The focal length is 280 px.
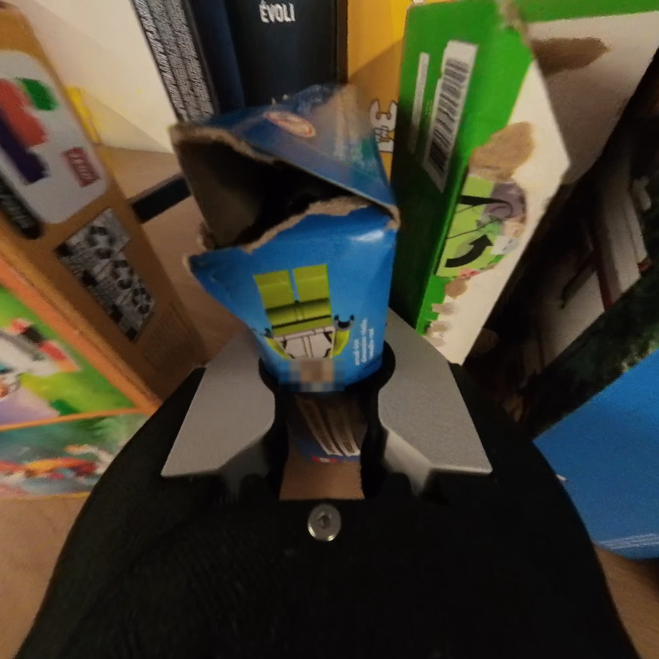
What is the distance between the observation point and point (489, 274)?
0.094 m

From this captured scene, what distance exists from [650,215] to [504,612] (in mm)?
108

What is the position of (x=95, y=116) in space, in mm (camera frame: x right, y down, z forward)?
(-532, -484, 629)

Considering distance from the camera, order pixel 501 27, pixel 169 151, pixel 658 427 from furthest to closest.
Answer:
pixel 169 151
pixel 658 427
pixel 501 27

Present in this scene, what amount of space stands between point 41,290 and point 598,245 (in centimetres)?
17.0

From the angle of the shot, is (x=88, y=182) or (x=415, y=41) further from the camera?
(x=415, y=41)

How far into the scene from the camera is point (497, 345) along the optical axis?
176 millimetres

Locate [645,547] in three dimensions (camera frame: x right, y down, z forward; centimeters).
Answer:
(14.2, 9.8, 12.5)

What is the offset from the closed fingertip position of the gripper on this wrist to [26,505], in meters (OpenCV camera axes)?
(-0.178, 0.117, 0.010)

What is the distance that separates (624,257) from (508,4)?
77mm

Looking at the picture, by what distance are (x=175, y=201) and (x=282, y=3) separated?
46.0 centimetres

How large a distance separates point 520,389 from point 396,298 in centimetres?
7.4

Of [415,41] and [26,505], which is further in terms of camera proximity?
[26,505]

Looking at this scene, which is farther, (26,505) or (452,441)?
(26,505)

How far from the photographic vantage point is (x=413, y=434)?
0.070 metres

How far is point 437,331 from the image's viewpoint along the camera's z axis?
11.7cm

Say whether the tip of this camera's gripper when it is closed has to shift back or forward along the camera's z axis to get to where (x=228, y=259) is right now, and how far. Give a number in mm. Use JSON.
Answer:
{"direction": "back", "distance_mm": 99}

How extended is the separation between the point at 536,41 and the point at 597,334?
0.105m

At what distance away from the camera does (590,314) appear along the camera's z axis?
0.095 metres

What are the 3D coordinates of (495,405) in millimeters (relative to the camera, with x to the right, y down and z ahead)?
(47, 21, 78)

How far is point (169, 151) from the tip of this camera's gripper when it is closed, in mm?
702

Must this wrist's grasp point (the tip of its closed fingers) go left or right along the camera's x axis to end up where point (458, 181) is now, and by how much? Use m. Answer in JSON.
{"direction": "right", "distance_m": 0.037}

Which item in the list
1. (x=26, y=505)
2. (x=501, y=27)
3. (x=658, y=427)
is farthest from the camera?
(x=26, y=505)

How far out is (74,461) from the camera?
0.417 feet

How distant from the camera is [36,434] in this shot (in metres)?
0.108

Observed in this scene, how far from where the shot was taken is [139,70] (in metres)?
0.516

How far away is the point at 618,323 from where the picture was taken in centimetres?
8.1
